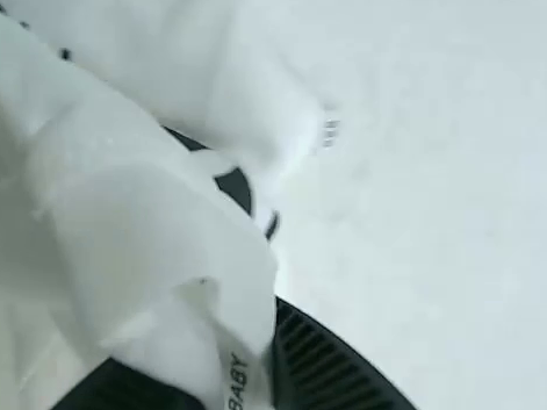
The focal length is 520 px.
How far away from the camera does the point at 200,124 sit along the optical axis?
0.574ft

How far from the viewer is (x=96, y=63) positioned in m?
0.17

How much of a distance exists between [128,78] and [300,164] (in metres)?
0.06

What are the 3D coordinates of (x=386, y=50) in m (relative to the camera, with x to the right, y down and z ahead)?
(0.037, -0.051, 0.176)

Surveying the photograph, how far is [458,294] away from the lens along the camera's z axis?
0.623 feet

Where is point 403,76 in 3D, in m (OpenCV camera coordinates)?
(0.044, -0.043, 0.178)

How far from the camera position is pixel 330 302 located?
0.613ft

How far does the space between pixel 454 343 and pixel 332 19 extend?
0.403 ft

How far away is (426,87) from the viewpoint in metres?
0.18

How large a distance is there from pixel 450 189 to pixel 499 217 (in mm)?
21

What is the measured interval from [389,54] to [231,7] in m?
0.05

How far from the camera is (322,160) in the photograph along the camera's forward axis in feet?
0.59

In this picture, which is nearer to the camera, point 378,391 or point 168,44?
point 378,391

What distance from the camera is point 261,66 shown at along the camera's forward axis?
17.4 cm

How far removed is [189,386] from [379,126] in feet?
0.37

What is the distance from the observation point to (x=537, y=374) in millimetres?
197

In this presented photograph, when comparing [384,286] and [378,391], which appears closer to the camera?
[378,391]

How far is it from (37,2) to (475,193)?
157mm

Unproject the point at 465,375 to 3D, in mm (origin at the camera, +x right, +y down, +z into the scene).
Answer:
(72, 64, 194)

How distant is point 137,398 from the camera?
94 millimetres

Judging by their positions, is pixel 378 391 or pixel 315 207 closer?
pixel 378 391
